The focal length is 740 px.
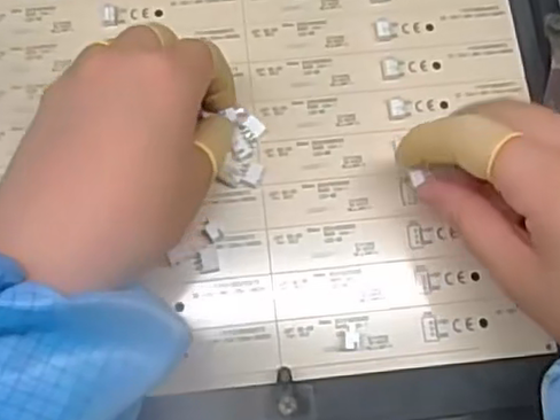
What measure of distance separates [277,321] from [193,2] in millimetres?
157

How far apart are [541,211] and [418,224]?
0.291ft

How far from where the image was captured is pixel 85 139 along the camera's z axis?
0.832 ft

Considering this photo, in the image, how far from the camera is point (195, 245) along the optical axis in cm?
32.8

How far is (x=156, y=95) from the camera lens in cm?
25.5

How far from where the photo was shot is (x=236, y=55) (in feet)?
1.148

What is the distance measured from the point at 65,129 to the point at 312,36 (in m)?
0.144

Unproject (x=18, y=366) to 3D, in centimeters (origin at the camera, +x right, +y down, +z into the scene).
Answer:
(-7.8, 4.6, 22.5)

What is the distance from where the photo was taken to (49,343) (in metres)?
0.228

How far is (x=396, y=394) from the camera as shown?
1.076 feet

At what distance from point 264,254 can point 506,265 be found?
107mm

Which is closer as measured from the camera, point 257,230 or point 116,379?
point 116,379

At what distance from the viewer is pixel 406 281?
0.334m

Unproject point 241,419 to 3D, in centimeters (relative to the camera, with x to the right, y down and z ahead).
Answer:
(-1.6, 8.7, 32.0)

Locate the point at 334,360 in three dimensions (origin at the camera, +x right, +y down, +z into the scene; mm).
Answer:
(23, 63, 324)

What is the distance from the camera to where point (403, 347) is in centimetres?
32.9

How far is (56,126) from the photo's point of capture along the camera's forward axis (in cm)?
26.0

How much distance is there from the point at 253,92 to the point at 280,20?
1.57 inches

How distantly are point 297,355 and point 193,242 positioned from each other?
0.066m
